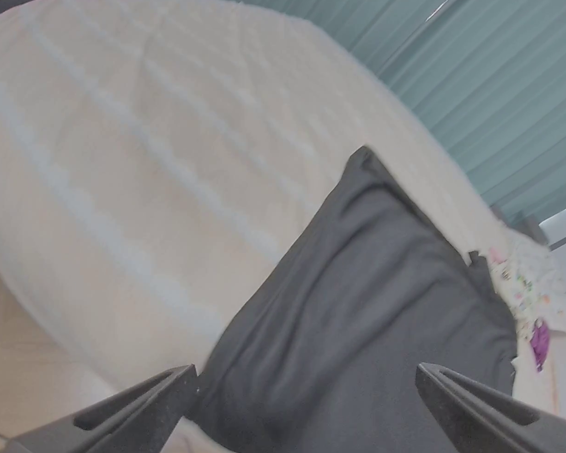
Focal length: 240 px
I'm checking: the surface at x=388, y=213 further than 30 inches from the camera?
(A) No
(B) Yes
A
Camera-to-surface at x=293, y=77 range?
(A) 16.3 inches
(B) 33.5 inches
A
Find the real distance, not the image one, between the surface at x=246, y=319 and the surface at x=388, y=213.
(A) 6.6 inches
(B) 4.4 inches
(C) 2.9 inches
(D) 9.9 inches
D
Can you tell me whether the surface at x=481, y=191 or the surface at x=246, y=319 is closer to the camera?
(A) the surface at x=246, y=319
(B) the surface at x=481, y=191
A
Please tell me the depth of the surface at x=386, y=153 as seen from the camera.
(A) 12.3 inches
(B) 26.3 inches
(C) 18.0 inches
C
